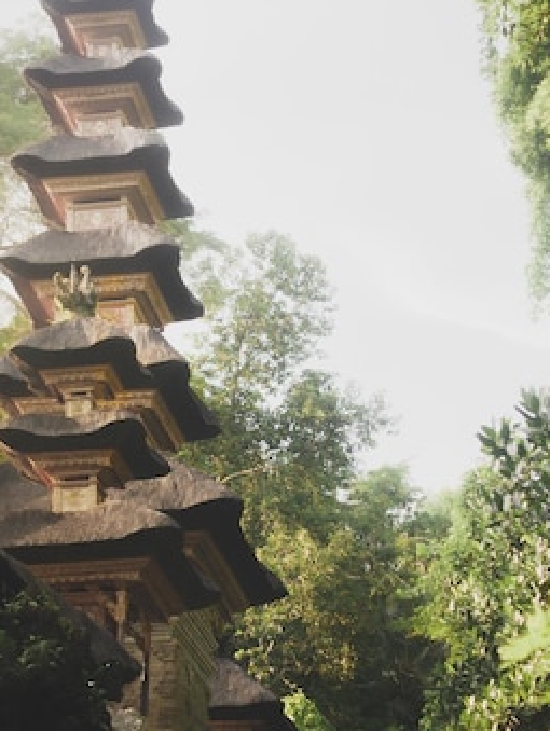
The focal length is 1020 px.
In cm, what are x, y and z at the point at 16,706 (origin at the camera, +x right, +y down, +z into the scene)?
(-104, 137, 406)

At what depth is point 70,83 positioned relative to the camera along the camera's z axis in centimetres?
1459

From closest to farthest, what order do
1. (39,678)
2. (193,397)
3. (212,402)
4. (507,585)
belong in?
(39,678)
(507,585)
(193,397)
(212,402)

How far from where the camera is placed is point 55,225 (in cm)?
1417

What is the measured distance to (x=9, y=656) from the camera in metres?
4.26

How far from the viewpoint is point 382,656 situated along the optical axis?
23202mm

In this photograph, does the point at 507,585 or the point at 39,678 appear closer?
the point at 39,678

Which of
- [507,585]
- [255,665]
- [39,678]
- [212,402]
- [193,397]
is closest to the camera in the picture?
[39,678]

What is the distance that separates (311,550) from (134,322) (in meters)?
9.83

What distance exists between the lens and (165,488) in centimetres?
1098

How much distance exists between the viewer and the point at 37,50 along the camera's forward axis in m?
21.5

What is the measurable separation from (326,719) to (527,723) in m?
14.0

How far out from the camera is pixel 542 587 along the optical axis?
7.96 m

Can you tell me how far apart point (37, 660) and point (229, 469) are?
19307 millimetres

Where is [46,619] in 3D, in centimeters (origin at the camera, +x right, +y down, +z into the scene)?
(-109, 121, 483)

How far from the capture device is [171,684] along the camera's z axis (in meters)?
10.0

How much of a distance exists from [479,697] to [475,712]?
469 millimetres

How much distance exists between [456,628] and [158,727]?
9.88 ft

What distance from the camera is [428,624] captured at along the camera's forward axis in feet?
31.9

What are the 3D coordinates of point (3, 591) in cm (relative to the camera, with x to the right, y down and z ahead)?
(-147, 123, 552)

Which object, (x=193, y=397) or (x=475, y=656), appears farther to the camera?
(x=193, y=397)

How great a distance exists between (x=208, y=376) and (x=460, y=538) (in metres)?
15.1

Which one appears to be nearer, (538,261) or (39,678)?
(39,678)
